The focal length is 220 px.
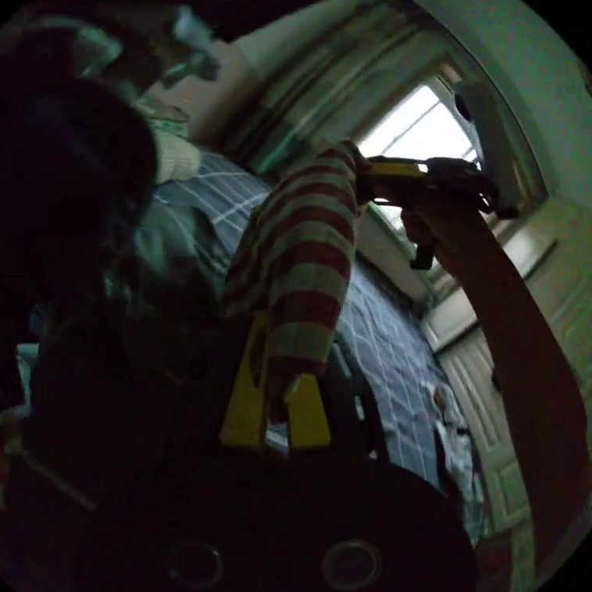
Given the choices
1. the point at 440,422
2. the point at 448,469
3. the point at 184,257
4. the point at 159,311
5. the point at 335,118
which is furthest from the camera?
the point at 335,118

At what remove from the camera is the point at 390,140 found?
4.995 ft

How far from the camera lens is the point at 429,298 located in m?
1.924

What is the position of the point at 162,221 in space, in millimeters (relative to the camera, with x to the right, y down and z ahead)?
(-159, -92, 229)

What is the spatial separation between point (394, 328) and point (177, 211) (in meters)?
1.216

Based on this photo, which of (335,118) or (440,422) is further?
(335,118)

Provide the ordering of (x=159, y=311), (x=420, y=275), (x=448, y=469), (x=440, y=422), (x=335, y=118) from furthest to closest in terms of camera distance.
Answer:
(x=420, y=275), (x=335, y=118), (x=440, y=422), (x=448, y=469), (x=159, y=311)

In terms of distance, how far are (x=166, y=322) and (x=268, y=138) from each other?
1.313 metres

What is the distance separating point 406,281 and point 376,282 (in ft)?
1.270

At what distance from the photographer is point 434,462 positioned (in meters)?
0.541

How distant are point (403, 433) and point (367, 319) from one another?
472mm

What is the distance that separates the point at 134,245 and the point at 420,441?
0.860 meters

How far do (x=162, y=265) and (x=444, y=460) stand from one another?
38.46 inches

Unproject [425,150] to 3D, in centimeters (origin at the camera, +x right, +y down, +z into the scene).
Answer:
(115.0, -127.7, 151.9)

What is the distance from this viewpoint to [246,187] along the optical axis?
874 mm

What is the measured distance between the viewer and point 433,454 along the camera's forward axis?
568 millimetres

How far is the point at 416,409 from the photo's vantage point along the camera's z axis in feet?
2.282

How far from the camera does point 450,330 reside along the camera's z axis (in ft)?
4.990

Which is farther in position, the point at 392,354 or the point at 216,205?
the point at 392,354

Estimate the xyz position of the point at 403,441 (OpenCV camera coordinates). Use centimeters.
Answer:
(29.4, 37.8, 47.1)

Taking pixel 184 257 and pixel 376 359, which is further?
pixel 376 359

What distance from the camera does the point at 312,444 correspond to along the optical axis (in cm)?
5.9

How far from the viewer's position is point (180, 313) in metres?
0.200
